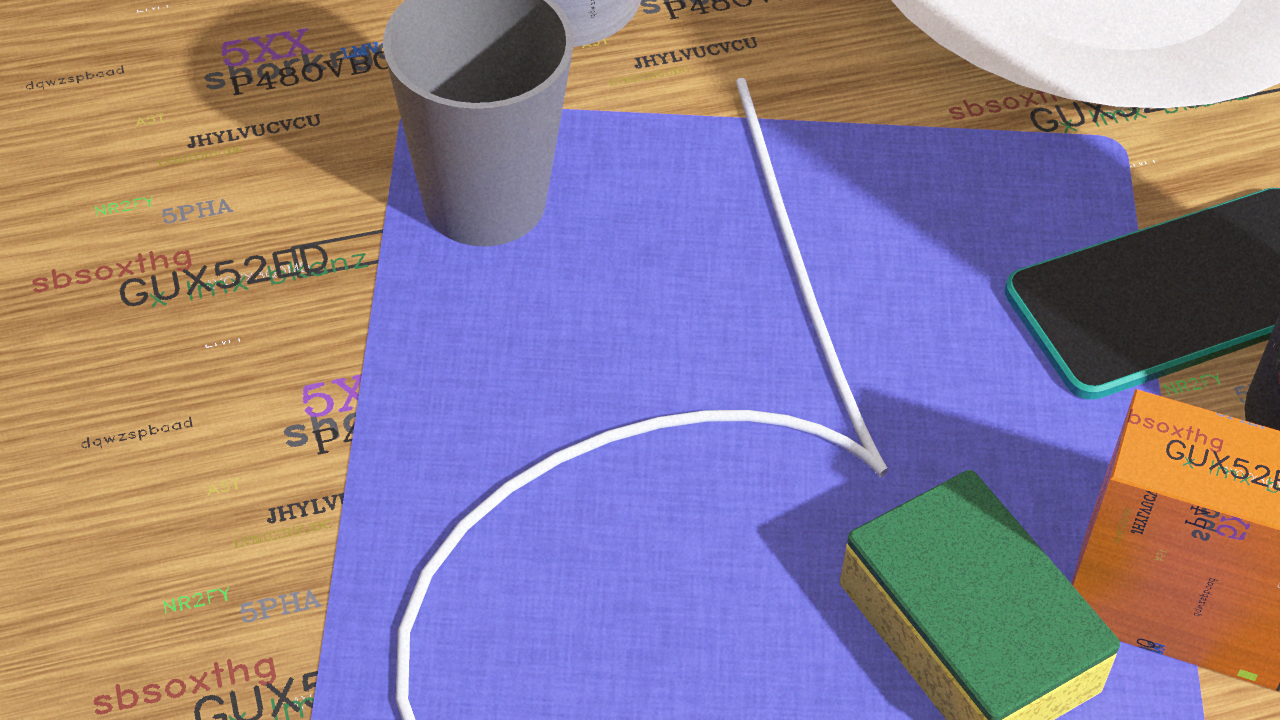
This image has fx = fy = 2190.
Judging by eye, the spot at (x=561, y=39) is 0.870 m from the camera.
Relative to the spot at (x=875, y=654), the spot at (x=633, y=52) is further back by 0.190 m.
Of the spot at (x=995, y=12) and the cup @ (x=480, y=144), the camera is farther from the spot at (x=995, y=12).
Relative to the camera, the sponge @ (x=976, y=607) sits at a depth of 0.774 m.
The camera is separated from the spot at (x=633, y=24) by 1.003 m.
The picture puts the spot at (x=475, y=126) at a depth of 0.846 m.
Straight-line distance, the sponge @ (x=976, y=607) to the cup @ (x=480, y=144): 0.263 m.
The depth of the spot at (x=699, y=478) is 0.847 m.
